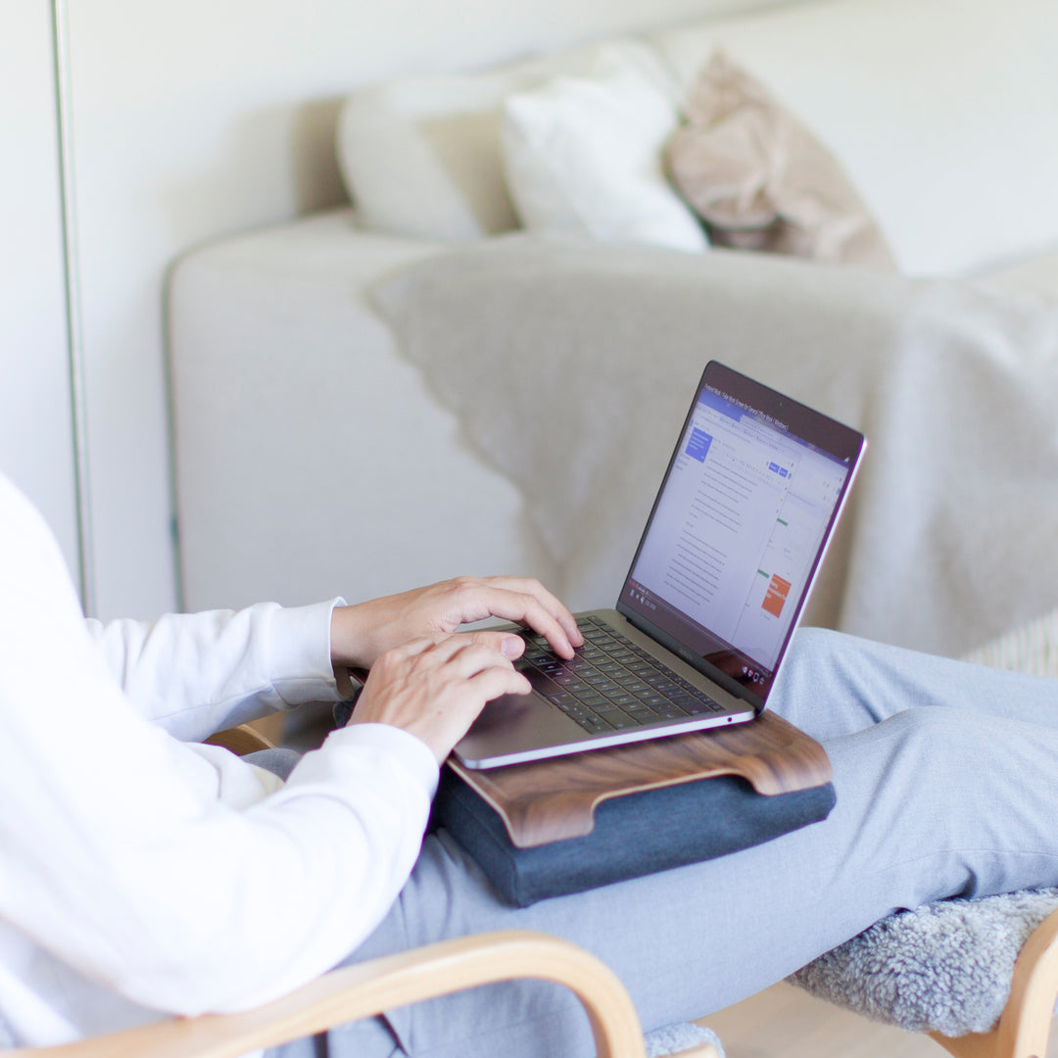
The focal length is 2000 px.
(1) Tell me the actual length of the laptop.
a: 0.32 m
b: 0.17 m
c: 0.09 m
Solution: a
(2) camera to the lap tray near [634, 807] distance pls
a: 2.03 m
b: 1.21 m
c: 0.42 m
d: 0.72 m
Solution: b
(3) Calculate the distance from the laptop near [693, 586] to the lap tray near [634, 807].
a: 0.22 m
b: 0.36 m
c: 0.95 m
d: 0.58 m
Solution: a
